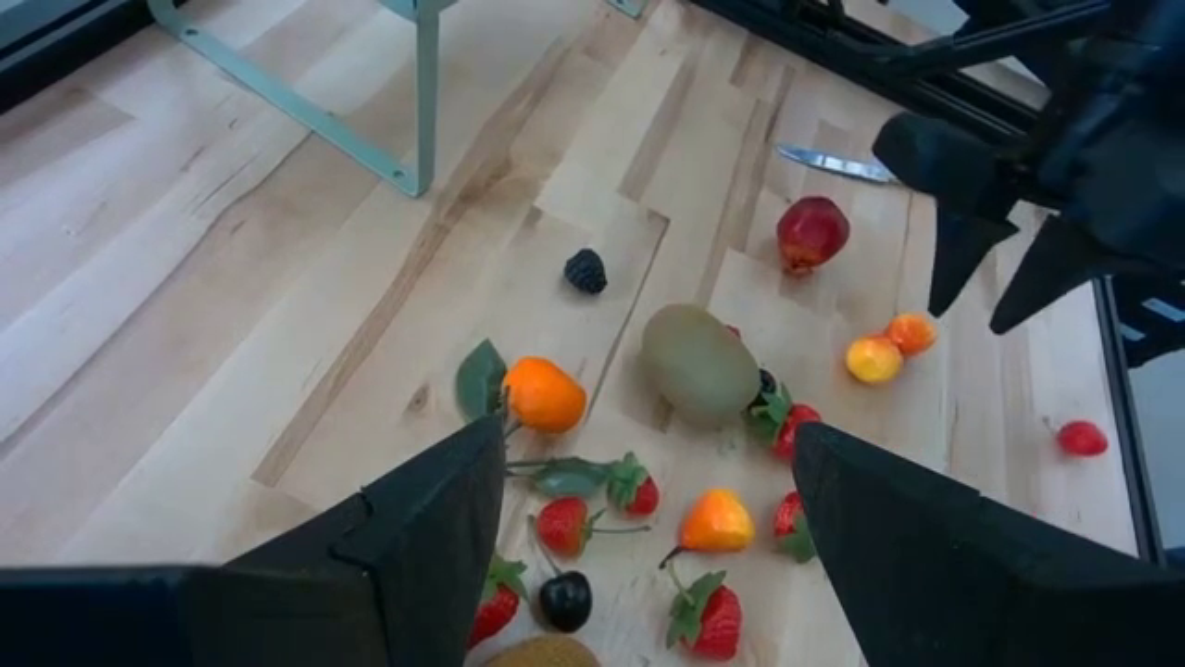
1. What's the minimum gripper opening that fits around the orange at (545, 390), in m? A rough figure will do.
0.04m
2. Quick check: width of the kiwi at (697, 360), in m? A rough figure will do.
0.07m
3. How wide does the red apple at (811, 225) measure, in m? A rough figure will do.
0.05m
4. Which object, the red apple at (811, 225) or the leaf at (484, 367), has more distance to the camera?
the red apple
